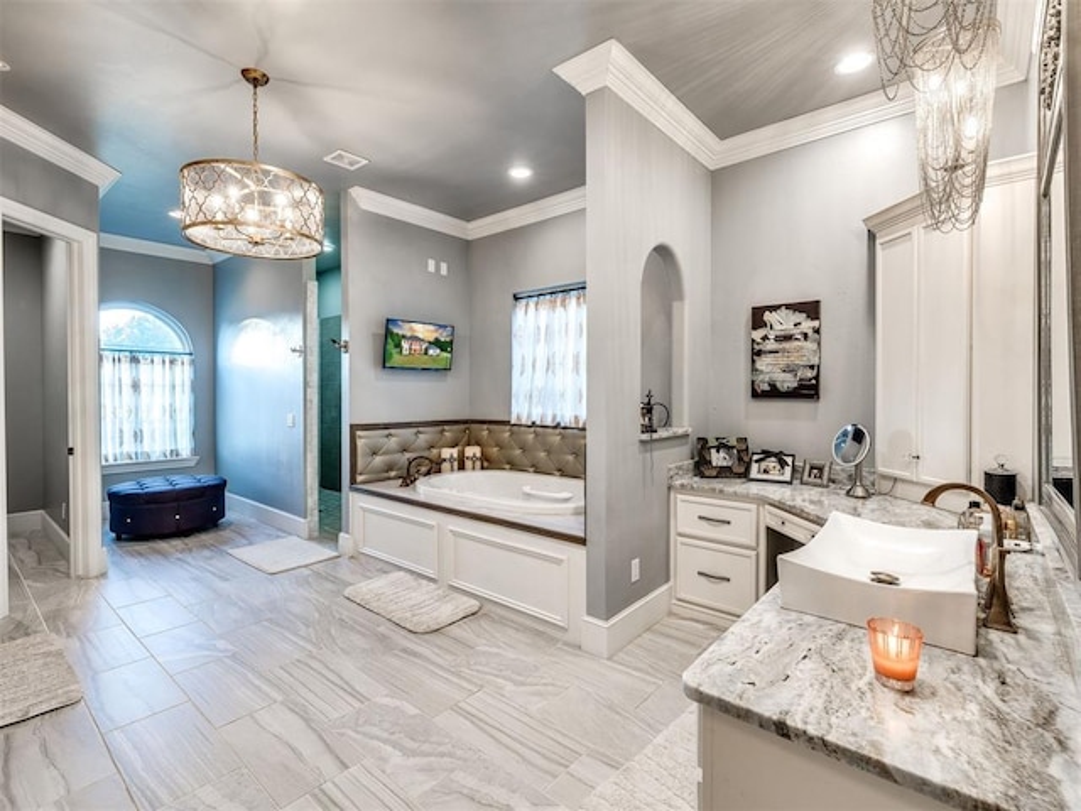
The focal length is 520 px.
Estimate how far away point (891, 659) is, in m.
0.94
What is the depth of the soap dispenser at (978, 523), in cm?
155.6
